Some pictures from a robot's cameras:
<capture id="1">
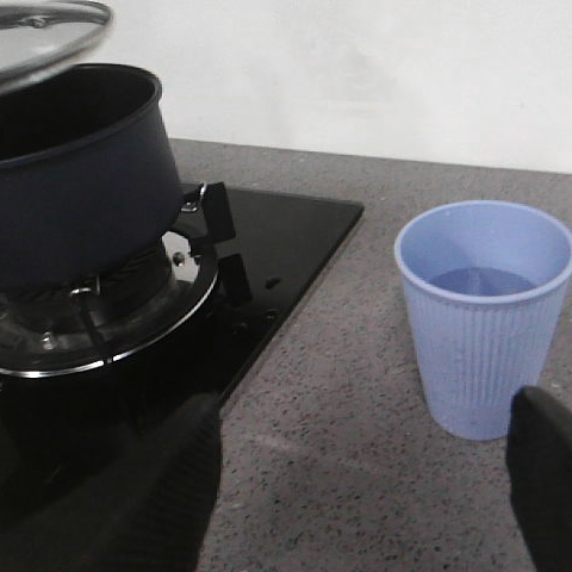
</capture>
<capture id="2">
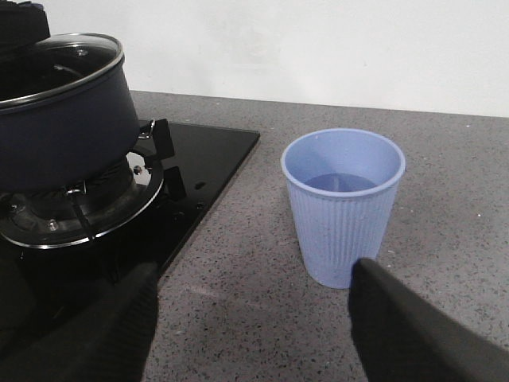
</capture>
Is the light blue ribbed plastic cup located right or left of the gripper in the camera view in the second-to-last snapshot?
right
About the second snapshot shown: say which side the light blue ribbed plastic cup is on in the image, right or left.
right
